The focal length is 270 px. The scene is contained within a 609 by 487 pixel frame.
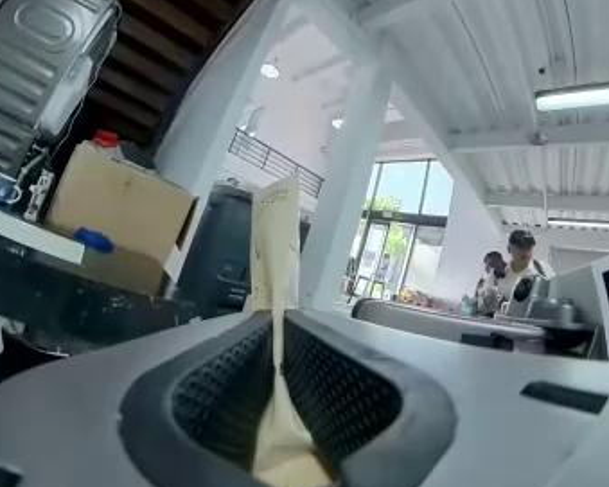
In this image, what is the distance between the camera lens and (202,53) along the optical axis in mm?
1743

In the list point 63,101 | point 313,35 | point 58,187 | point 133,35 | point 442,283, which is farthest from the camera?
point 442,283

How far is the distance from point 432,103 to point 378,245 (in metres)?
2.368

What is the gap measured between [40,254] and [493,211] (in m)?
5.505

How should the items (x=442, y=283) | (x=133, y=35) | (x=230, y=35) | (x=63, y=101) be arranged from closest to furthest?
1. (x=63, y=101)
2. (x=133, y=35)
3. (x=230, y=35)
4. (x=442, y=283)

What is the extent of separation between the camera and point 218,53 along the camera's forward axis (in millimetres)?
2003

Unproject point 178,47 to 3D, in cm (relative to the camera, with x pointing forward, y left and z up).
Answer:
(168.7, 102.4, 157.6)

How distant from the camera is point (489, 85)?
1.879m

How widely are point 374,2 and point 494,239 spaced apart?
13.912 ft

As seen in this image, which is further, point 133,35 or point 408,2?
point 133,35

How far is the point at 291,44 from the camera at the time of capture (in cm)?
247.8

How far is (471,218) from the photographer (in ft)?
14.505

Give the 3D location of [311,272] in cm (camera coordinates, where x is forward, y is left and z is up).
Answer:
(172.7, -4.6, -18.1)

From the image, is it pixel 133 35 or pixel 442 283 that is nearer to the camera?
pixel 133 35

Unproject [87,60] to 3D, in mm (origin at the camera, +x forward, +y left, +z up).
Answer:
(882, 1078, 860)

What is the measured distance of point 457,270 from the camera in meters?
4.454

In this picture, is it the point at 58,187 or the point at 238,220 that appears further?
the point at 238,220

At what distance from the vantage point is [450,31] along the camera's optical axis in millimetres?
1493

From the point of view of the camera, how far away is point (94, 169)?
790 millimetres

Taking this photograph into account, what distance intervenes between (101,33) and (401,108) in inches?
94.44

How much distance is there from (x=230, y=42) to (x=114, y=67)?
1111mm

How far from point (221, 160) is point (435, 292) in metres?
4.396

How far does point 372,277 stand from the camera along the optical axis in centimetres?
429.6
